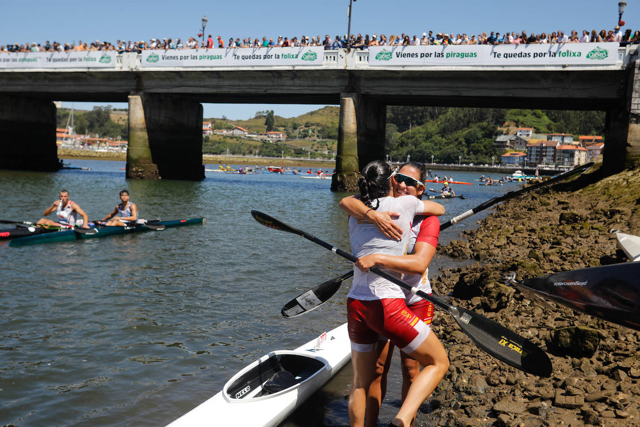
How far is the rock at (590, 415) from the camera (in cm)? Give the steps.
Endpoints: (582, 419), (602, 419)
Real size ≈ 15.5 cm
Size in pixels = 602 - 582 = 20 px
Focal length ≈ 510 px
Distance = focal length · real size / size in pixels = 510 · 15.5 / 20 = 395.2 cm
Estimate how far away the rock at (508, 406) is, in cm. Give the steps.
Endpoints: (493, 405), (525, 409)
Real size ≈ 28.7 cm
Size in pixels = √((525 - 493)² + (409 - 405)²) = 32 px
Distance = focal length · real size / size in pixels = 510 · 28.7 / 32 = 457.4 cm
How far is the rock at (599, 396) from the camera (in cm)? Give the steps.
Endpoints: (584, 397), (612, 394)
Real size ≈ 23.6 cm
Size in pixels = √((612 - 584)² + (397 - 394)²) = 28 px
Distance = focal length · real size / size in pixels = 510 · 23.6 / 28 = 429.9 cm
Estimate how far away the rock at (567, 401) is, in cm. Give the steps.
Endpoints: (554, 400), (584, 402)
Real size ≈ 26.1 cm
Size in pixels = √((584 - 554)² + (402 - 400)²) = 30 px
Distance = focal length · real size / size in pixels = 510 · 26.1 / 30 = 443.7 cm
